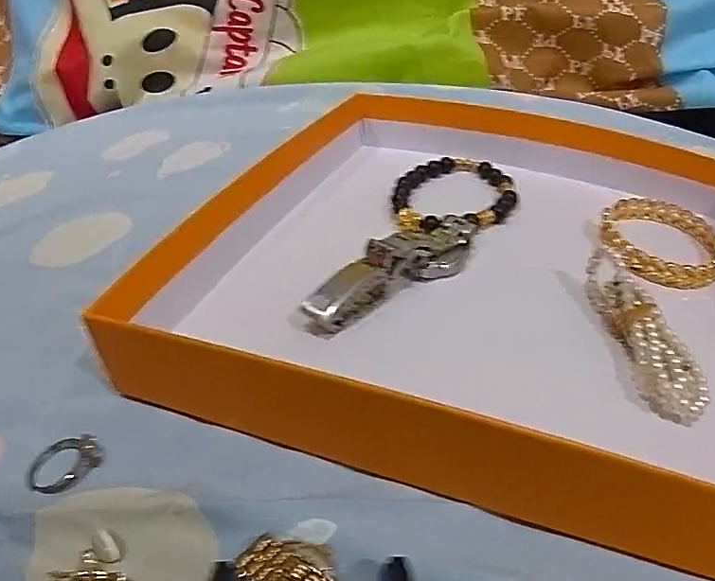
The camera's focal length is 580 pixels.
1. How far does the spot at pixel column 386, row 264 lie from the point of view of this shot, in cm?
19.6 centimetres
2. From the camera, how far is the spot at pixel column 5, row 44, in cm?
43.2 centimetres
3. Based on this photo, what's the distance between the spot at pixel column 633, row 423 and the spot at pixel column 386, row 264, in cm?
9.3 centimetres
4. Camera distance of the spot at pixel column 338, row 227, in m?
0.241 metres
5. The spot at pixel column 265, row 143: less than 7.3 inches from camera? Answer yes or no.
no
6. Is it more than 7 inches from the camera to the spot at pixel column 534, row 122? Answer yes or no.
yes
